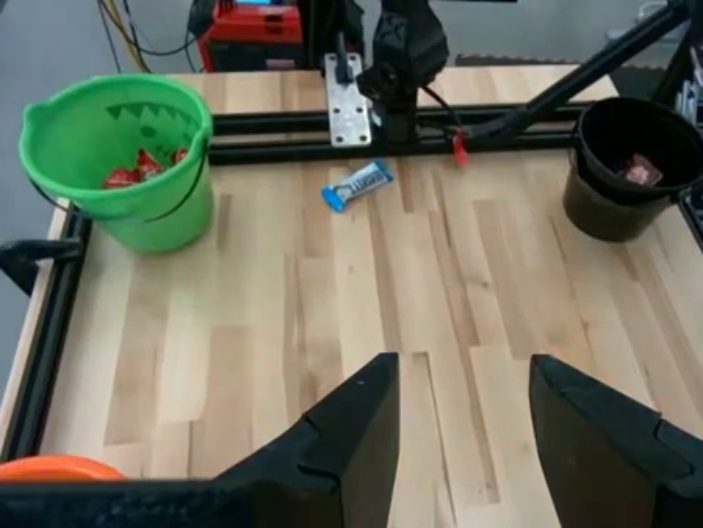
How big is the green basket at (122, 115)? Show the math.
True span ≈ 16.8 cm
Edges: (115, 75), (115, 238)
Apparent span = 238 - 75 = 163 px
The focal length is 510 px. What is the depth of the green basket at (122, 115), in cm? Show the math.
Depth = focal length · true span / apparent span = 510 · 16.8 / 163 = 52.6 cm
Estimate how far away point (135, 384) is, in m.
0.484
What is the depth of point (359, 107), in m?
0.684
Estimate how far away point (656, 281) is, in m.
0.599
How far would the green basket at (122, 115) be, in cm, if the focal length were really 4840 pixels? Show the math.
Depth = focal length · true span / apparent span = 4840 · 16.8 / 163 = 498.8 cm
